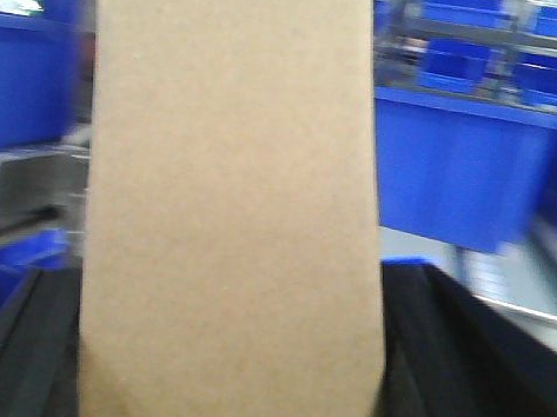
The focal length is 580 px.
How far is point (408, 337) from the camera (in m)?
0.083
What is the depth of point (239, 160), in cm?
8.6
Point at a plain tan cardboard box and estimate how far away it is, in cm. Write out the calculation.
Location: (230, 118)
Endpoints: (91, 164), (373, 164)
Size in the image = 373 - 91 = 282 px
Real size: about 4.2 cm
Depth = focal length * real size / size in the image = 580 * 4.2 / 282 = 8.6 cm
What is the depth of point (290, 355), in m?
0.085
